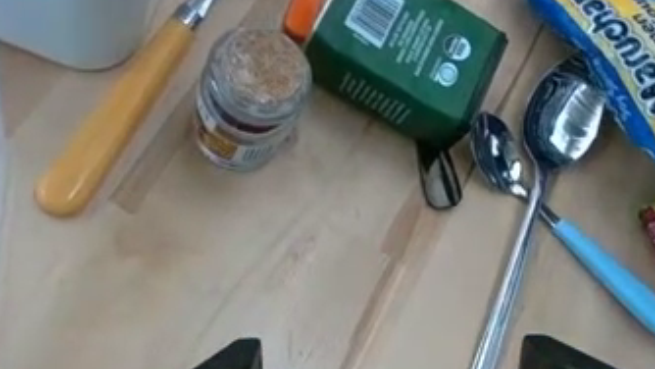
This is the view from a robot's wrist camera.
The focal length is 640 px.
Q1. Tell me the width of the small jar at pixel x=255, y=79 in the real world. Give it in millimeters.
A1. around 38 mm

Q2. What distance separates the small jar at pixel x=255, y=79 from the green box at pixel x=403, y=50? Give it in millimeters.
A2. around 83 mm

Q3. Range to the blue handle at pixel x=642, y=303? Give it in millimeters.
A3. around 315 mm

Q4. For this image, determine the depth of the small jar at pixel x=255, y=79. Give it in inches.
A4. around 8.9 in

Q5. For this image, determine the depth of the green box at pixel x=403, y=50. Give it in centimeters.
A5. around 27.9 cm

